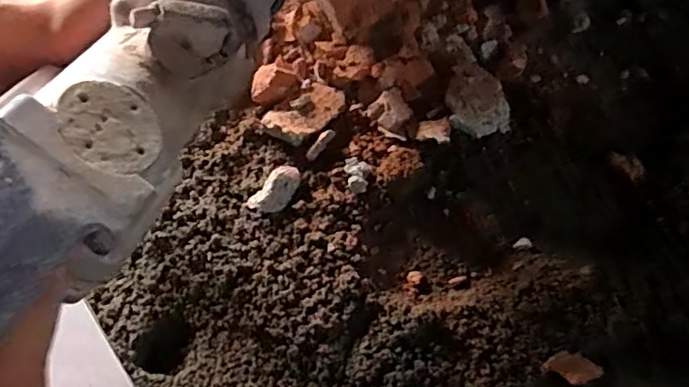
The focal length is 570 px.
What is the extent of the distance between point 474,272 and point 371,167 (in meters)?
0.122

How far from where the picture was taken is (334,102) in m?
0.501

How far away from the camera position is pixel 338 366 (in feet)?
1.431

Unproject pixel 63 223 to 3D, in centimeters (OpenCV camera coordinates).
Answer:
(-9.7, 1.0, 19.8)

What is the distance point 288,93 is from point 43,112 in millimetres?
312

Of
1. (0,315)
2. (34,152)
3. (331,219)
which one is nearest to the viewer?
(0,315)

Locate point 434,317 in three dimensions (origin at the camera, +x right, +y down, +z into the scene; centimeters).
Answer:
(7.0, 9.6, 43.9)

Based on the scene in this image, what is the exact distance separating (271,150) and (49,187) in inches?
12.12

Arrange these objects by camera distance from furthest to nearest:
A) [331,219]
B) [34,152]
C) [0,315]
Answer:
[331,219], [34,152], [0,315]

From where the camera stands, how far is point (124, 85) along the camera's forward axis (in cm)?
24.2

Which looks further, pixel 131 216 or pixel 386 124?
pixel 386 124

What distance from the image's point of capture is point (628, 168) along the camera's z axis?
48.5cm

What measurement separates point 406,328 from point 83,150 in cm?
29.3

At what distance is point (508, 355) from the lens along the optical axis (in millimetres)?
427

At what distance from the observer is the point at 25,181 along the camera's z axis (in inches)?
7.68

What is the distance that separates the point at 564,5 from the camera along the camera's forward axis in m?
0.575

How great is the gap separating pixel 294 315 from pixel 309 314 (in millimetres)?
12

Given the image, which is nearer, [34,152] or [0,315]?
[0,315]

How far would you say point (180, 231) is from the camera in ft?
1.583

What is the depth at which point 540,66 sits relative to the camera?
54.9 cm

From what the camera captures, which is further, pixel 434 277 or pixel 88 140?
pixel 434 277

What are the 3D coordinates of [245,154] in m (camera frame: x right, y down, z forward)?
(-0.088, -0.034, 0.505)

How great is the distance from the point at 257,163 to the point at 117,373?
20.2 cm
